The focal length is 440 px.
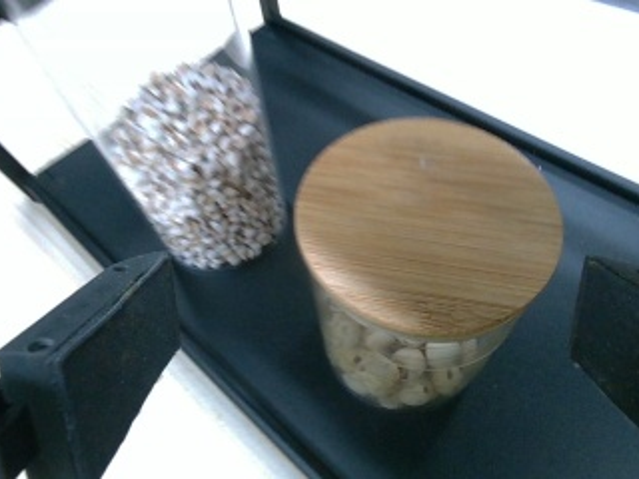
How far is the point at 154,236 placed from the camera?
0.28 meters

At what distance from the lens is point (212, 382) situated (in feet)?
0.76

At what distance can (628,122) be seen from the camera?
305 millimetres

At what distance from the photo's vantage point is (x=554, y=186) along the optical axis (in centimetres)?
27.2

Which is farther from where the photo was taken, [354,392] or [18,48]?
[18,48]

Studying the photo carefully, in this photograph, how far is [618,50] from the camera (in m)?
0.35

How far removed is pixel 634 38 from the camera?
0.35 m

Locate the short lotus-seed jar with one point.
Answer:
(428, 256)

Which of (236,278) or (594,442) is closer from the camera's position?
(594,442)

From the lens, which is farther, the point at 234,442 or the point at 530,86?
the point at 530,86

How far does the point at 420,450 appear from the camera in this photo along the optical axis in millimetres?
197

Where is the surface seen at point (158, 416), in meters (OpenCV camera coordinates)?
(-0.082, 0.091, 0.224)

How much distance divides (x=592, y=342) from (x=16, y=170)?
13.53 inches

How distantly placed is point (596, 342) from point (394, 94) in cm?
27.9

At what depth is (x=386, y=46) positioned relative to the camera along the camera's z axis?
1.247ft

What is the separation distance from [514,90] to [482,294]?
0.27 metres

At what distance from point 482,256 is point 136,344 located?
101mm

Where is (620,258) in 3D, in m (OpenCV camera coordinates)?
(0.171, 0.011, 0.241)
